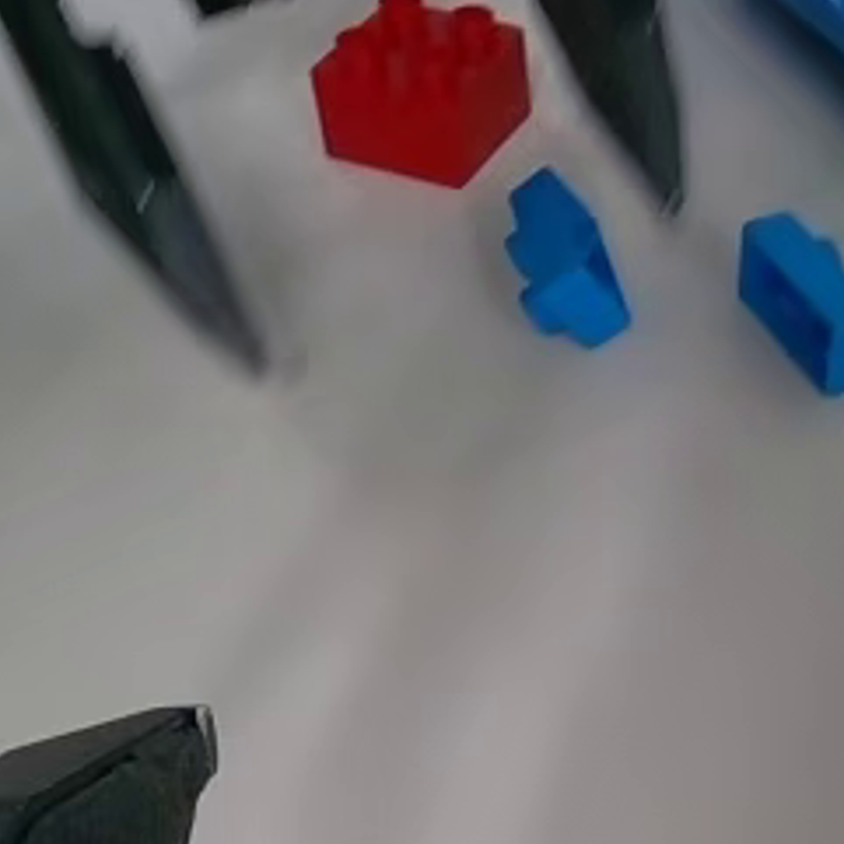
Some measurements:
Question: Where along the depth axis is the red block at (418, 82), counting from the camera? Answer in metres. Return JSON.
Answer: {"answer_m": 0.254}

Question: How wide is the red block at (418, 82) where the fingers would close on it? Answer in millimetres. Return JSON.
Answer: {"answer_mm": 41}

